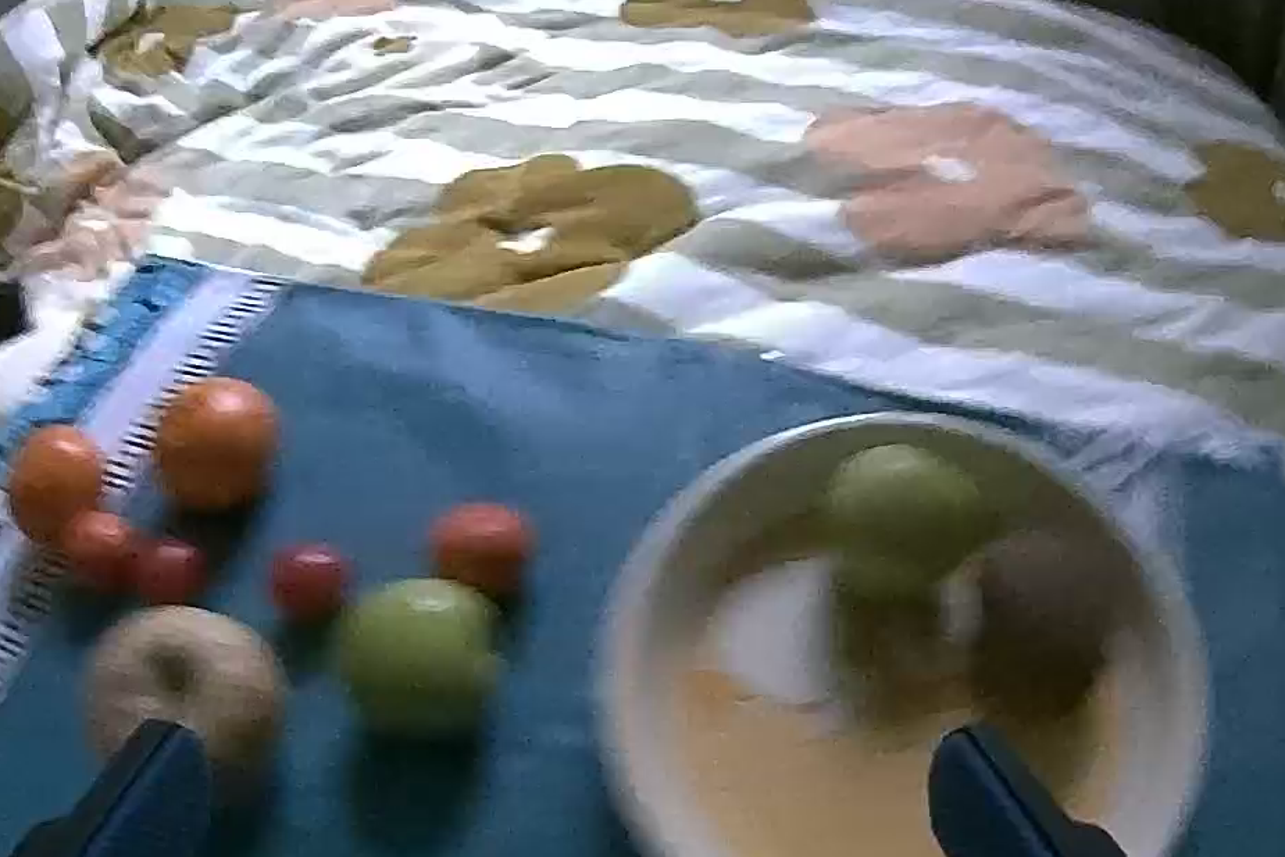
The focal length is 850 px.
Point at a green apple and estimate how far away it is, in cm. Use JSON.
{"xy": [420, 664], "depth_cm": 25.3}
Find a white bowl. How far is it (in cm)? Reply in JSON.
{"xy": [774, 482], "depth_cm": 29.6}
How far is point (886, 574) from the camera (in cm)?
26.0
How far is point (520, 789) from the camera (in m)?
0.27
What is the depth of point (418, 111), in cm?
91.9
